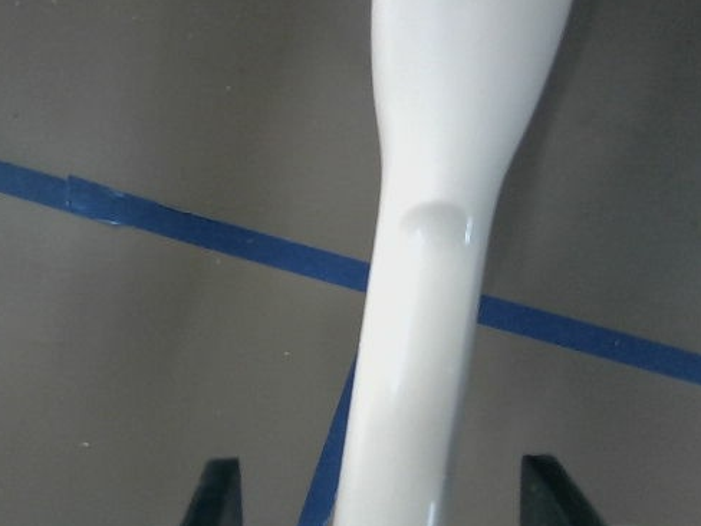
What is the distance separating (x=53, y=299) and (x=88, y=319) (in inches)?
0.48

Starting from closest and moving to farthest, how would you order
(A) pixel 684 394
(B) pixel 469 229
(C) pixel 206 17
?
(B) pixel 469 229 → (C) pixel 206 17 → (A) pixel 684 394

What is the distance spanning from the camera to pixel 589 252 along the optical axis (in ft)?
0.644

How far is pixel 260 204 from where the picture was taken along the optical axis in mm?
192

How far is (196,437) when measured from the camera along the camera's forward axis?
0.224 m

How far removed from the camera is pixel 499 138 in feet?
0.435

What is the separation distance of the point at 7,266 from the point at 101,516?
9.8 cm

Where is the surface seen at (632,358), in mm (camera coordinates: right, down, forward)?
(88, 30, 210)

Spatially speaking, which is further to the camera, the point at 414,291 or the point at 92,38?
the point at 92,38

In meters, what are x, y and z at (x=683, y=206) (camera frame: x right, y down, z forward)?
(0.095, -0.016, 0.191)

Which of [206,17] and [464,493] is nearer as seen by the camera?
[206,17]

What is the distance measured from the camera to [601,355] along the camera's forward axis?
21.0cm

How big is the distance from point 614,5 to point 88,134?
0.146 meters

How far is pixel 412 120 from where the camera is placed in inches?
5.27

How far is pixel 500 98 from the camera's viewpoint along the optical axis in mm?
129

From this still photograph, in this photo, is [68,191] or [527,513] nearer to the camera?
[527,513]

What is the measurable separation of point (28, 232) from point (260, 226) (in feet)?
0.231

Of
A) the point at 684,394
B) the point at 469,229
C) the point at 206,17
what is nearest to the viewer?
the point at 469,229

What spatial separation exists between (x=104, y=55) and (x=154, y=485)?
0.144 m

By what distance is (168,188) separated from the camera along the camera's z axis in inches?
7.53

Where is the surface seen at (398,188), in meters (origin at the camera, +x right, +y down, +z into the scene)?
(0.010, -0.016, 0.141)

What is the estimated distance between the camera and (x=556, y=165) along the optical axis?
0.187 meters

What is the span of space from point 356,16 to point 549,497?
0.404 ft
